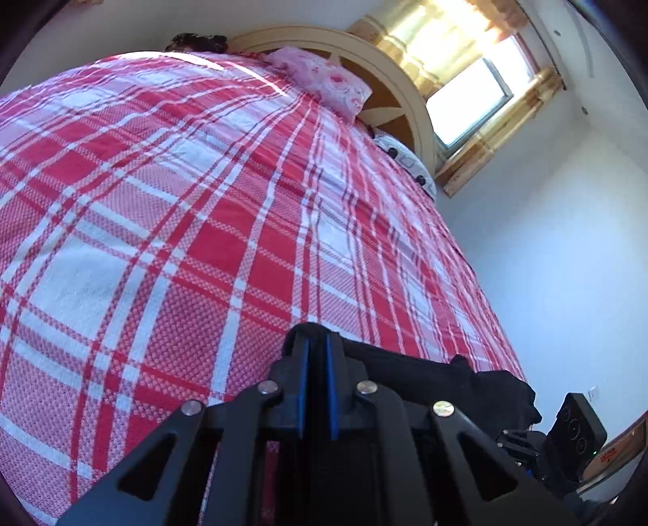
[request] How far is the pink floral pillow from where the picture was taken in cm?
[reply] Around 94 cm.
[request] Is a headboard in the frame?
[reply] Yes.
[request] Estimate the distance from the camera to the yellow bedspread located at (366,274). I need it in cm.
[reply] Not found.
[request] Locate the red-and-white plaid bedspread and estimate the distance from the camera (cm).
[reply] (182,223), 14 cm
